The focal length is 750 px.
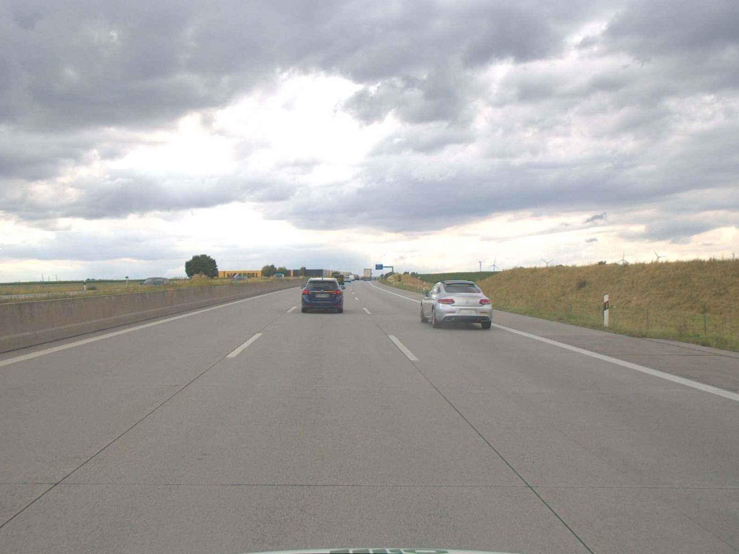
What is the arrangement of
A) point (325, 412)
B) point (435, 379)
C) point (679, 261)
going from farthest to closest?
point (679, 261) → point (435, 379) → point (325, 412)

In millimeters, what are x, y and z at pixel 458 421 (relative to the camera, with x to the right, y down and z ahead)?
(947, 1475, 8000)

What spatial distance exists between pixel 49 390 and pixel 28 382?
103cm

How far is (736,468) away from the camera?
6.23 m

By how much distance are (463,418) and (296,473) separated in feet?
9.29

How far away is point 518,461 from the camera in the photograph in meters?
6.32

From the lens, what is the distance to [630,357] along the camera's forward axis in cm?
1499

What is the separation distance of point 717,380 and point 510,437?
19.5 feet

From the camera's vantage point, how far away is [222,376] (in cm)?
1145

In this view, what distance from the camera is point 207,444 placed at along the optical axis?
683 centimetres

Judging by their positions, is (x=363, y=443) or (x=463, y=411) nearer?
(x=363, y=443)

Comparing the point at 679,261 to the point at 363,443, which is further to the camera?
the point at 679,261

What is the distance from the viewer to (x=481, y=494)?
537 centimetres

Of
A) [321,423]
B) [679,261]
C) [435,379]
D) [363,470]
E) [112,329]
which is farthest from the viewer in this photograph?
[679,261]

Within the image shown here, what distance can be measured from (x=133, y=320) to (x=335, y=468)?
18.9m

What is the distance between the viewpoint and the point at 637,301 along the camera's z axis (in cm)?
6702

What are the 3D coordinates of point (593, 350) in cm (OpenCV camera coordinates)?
(485, 151, 1630)

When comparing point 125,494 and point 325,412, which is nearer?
point 125,494

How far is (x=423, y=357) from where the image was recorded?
47.5 feet

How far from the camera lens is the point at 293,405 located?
8.97 m

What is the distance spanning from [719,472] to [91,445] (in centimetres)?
537

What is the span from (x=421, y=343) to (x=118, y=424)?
35.0 feet

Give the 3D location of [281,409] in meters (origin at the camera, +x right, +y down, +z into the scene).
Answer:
(-1.03, 1.47, 8.67)
